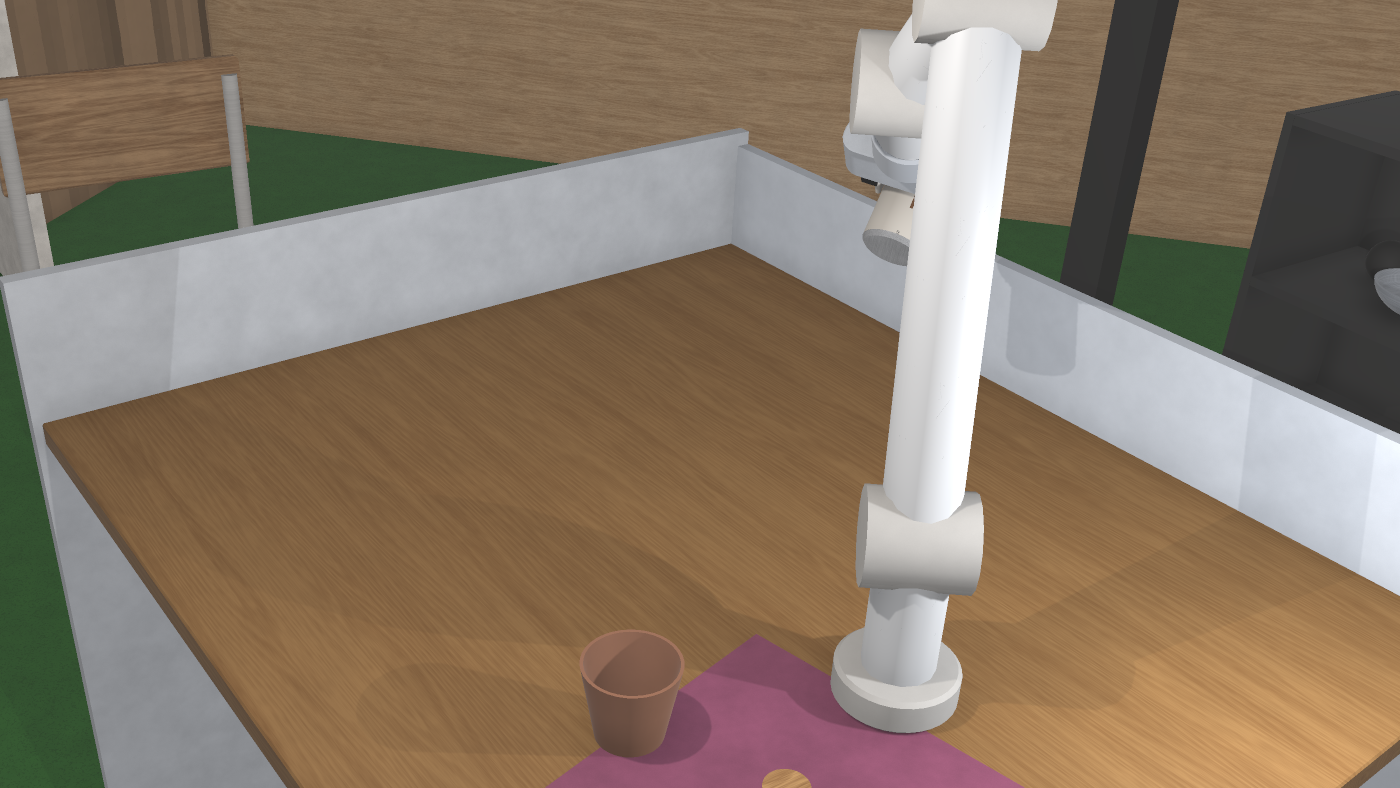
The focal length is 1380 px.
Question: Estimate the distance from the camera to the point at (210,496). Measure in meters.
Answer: 1.48 m

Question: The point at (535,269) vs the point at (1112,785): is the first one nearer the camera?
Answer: No

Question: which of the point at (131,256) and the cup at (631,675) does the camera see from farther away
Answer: The point at (131,256)

